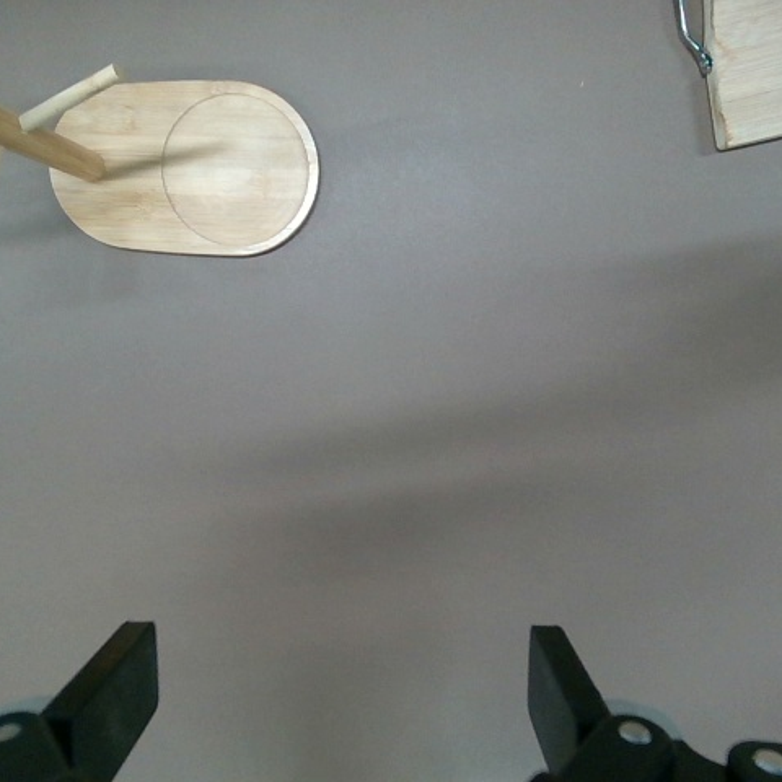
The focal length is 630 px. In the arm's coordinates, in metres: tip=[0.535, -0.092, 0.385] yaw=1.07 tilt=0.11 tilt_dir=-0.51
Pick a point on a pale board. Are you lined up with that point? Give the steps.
Pale board: pixel (210, 162)
Spot straight below the gripper: (373, 382)
Gap right in the picture ≈ -0.126 m
Gap up in the picture ≈ 0.184 m
Picture right, in the arm's axes = (cos(yaw), sin(yaw)) = (cos(1.07), sin(1.07)) = (0.480, 0.877)
Picture up, in the arm's axes = (-sin(yaw), cos(yaw)) = (-0.877, 0.480)
Move = gap right · picture right + gap up · picture up = -0.126 · (0.480, 0.877) + 0.184 · (-0.877, 0.480) = (-0.222, -0.022) m
Goal = tip + move = (0.535, -0.092) + (-0.222, -0.022) = (0.313, -0.114) m
Length of the move = √((-0.222)² + (-0.022)²) = 0.223 m
Lined up (within 0.02 m)? 0.223 ≥ 0.02, so no
